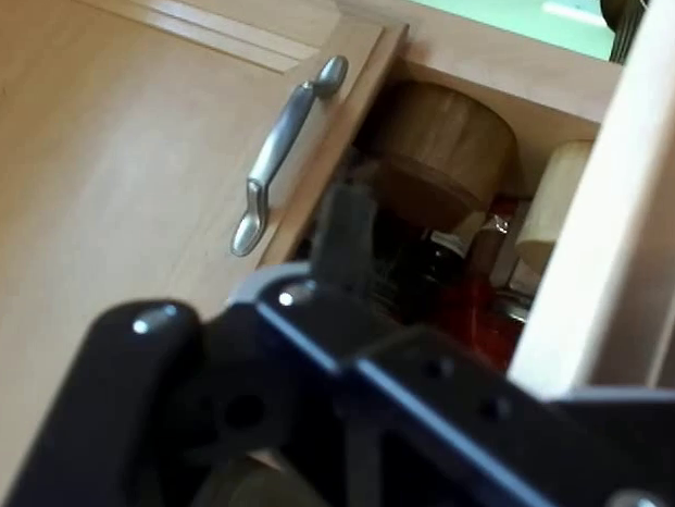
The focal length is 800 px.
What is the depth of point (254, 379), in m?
0.11
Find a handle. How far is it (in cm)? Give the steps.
Position in the image: (323, 84)
Edges: (231, 249), (332, 56)
Apparent size = √((332 − 231)² + (249 − 56)²) = 218 px
Physical size ≈ 12.2 cm
Depth = focal length × physical size / apparent size = 800 × 12.2 / 218 = 44.8 cm
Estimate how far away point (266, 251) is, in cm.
41.9
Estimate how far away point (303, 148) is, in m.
0.44
